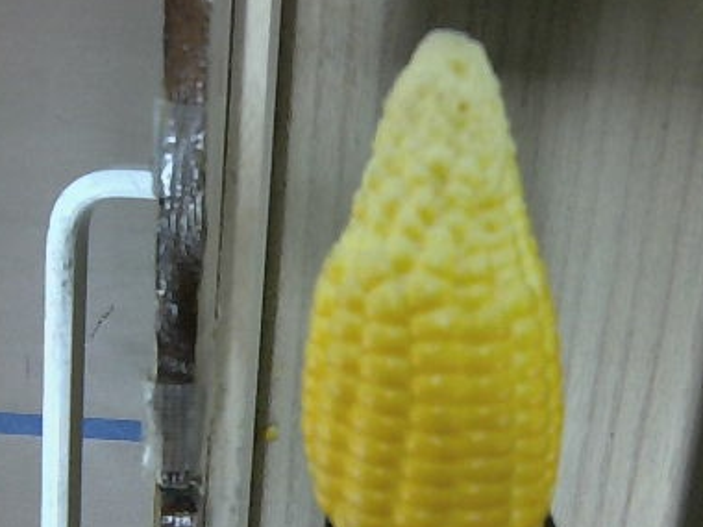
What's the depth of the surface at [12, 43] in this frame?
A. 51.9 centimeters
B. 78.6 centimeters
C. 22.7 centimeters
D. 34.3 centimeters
D
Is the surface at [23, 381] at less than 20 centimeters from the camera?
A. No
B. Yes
A
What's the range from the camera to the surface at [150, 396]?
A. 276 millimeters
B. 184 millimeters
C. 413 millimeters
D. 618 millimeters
B
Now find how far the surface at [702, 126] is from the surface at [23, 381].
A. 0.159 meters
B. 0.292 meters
B
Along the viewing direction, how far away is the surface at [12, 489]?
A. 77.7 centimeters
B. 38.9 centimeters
B
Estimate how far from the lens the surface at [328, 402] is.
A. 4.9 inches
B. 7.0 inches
A
